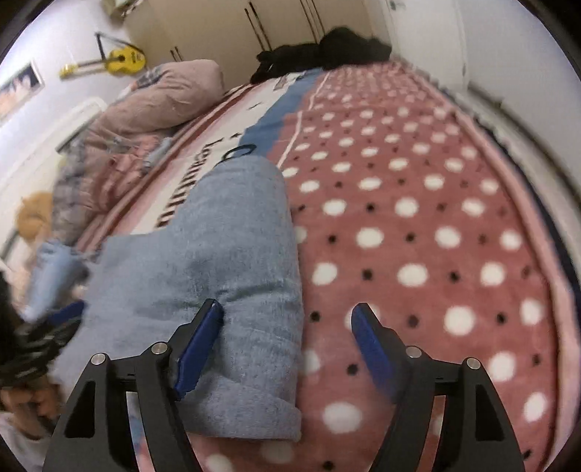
which nearer the spot at (268,308) or the spot at (192,168) ... the spot at (268,308)
Euclidean distance the spot at (204,206) to the spot at (192,168) ... 11.2in
the spot at (290,52) distance from viewpoint ... 29.8in
the spot at (478,249) distance from lens ... 4.6in
